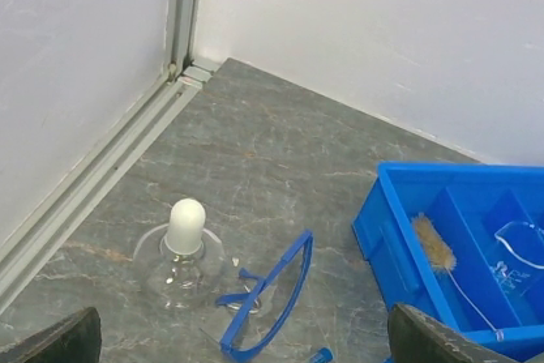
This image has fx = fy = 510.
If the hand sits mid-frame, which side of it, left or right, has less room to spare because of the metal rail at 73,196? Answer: Left.
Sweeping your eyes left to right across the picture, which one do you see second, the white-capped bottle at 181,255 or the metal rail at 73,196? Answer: The white-capped bottle.
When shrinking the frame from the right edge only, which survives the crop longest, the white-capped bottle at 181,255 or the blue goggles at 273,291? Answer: The white-capped bottle.
